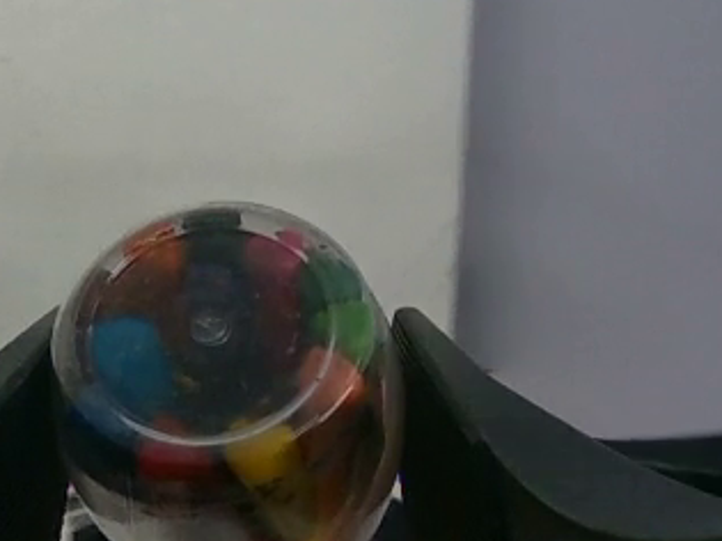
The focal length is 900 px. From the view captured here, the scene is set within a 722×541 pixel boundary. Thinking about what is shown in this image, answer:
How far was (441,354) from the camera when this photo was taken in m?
0.123

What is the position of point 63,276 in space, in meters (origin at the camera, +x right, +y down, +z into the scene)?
(-0.143, 0.003, 0.419)

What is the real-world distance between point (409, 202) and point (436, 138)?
5.5 cm

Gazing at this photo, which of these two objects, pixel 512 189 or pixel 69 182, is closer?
pixel 69 182

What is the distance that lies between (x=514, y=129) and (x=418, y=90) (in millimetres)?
111

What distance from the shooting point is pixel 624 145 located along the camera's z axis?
655 millimetres

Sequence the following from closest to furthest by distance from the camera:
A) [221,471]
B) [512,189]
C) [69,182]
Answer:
[221,471]
[69,182]
[512,189]

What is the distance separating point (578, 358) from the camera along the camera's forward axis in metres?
0.689

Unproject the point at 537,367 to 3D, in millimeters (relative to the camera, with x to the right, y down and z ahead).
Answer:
(135, 74, 709)

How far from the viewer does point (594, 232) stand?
673 mm

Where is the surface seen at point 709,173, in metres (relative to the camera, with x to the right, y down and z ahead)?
(0.234, -0.066, 0.622)

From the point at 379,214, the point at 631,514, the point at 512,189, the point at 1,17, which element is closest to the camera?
the point at 631,514

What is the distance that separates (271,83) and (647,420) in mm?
365

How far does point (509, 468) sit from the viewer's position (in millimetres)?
86

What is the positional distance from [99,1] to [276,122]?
137 millimetres

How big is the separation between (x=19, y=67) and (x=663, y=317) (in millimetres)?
465

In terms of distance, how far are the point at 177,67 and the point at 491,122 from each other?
0.324 m

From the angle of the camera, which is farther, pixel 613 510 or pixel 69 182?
pixel 69 182

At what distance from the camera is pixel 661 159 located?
64.0cm

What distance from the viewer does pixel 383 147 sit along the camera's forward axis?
608mm

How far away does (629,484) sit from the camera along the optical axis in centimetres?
8.2

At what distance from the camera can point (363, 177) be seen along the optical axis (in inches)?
23.37

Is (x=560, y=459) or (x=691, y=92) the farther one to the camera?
(x=691, y=92)
